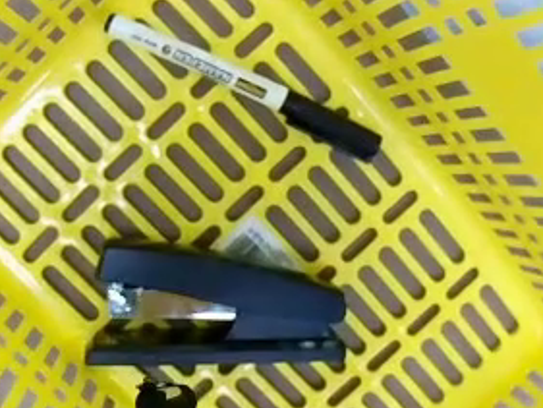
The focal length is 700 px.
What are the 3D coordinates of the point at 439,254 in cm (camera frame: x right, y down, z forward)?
(7.0, 2.0, 28.9)

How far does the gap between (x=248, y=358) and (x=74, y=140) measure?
11.1cm

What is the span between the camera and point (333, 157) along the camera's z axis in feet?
0.916

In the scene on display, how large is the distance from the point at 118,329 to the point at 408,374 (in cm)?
12.6

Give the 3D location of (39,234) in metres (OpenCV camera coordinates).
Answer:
(-0.094, 0.011, 0.275)

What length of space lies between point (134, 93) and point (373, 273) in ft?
0.394

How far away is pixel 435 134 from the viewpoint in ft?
0.851

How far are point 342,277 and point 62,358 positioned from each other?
0.120 meters

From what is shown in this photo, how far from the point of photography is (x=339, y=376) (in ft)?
0.964

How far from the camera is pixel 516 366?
298 millimetres

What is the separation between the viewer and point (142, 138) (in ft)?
0.889

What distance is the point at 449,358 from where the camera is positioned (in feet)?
0.975

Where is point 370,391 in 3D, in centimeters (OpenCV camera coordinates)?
(4.4, 8.0, 29.7)

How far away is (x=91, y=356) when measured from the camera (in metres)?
0.271

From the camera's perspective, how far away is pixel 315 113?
264mm

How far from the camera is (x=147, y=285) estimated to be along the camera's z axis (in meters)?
0.261

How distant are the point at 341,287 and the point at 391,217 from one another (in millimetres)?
35

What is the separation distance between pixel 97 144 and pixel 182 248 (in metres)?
0.053
